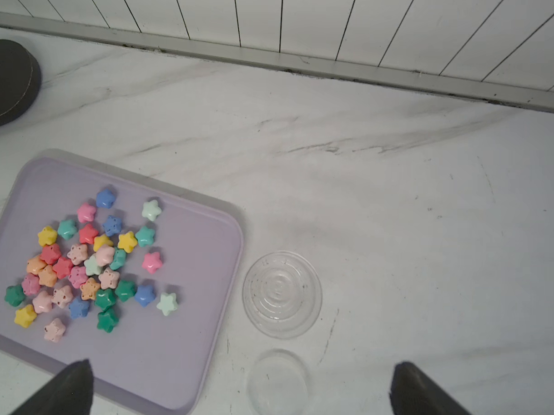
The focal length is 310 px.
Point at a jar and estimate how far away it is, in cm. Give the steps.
Location: (281, 294)
Edges: (242, 295), (322, 295)
Size in the image = 322 - 242 = 80 px
Physical size ≈ 9.1 cm
Distance from the camera = focal length × physical size / size in the image = 310 × 9.1 / 80 = 35.3 cm
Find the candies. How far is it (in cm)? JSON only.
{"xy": [95, 263], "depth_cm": 36.1}
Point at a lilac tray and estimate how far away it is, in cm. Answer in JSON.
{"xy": [175, 358], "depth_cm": 34.4}
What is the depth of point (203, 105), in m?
0.419
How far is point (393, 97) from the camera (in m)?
0.400
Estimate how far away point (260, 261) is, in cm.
36.3
